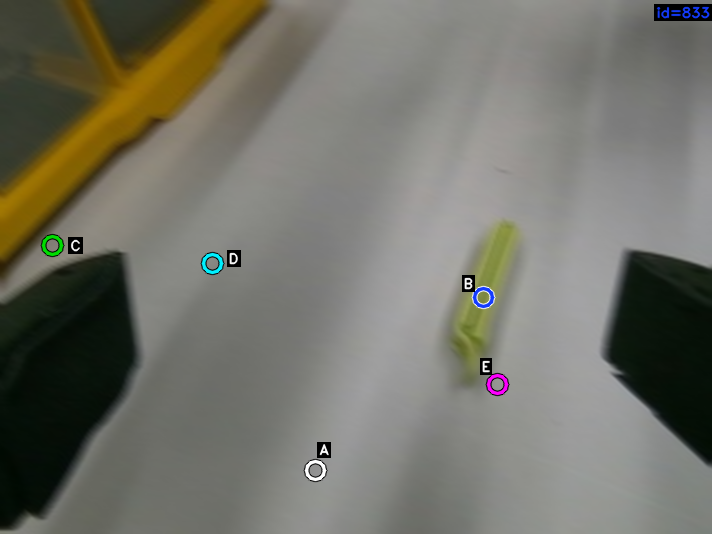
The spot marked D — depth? Approx. 0.203 meters
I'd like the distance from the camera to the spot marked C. Approx. 0.211 meters
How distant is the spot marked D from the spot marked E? Approx. 0.122 meters
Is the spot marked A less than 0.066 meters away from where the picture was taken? No
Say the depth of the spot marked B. Approx. 0.180 meters
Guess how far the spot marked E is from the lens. Approx. 0.171 meters
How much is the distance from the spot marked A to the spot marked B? Approx. 0.085 meters
